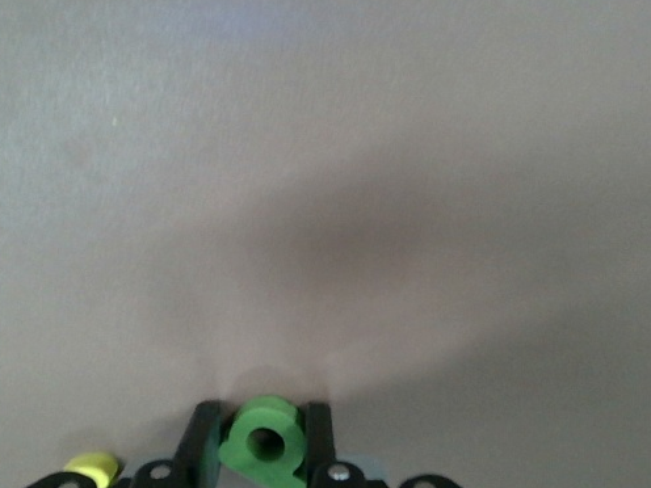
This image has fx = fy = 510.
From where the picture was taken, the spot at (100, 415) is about 15.3cm away.
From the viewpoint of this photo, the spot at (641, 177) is 15.2cm away.
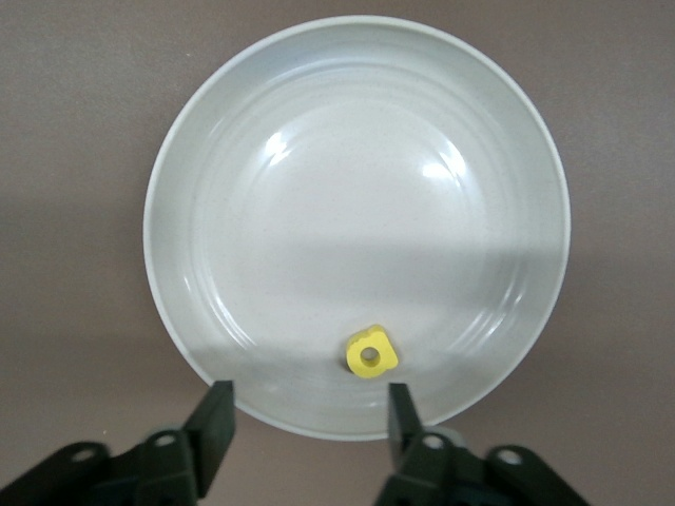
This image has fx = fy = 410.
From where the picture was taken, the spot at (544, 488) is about 9.3cm away.
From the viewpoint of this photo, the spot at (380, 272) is 21.1cm away.
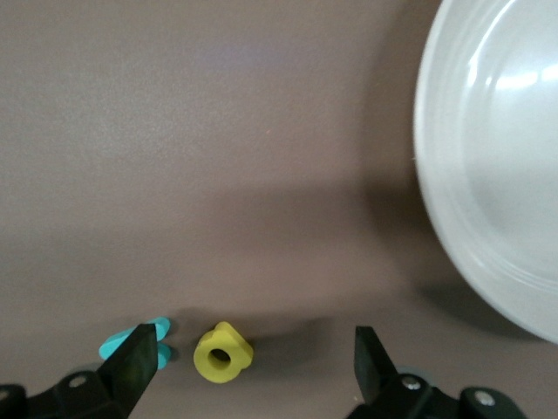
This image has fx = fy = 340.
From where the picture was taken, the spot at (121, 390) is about 11.6cm away.
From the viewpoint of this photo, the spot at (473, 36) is 13.4cm away.
